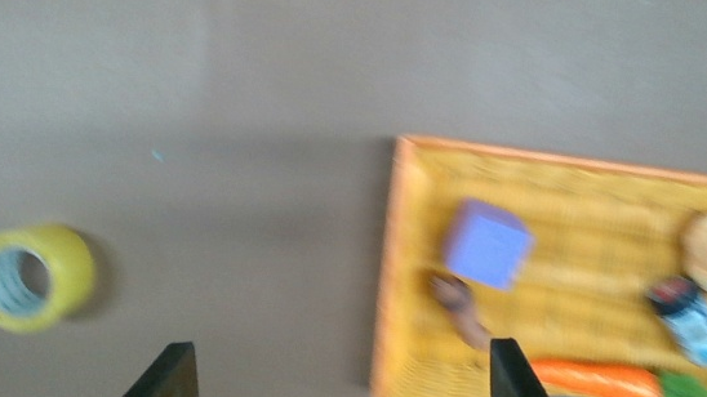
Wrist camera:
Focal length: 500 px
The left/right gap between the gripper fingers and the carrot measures 236 mm right.
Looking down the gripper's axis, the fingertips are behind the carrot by 321 mm.
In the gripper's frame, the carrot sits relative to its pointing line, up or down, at 200 mm down.
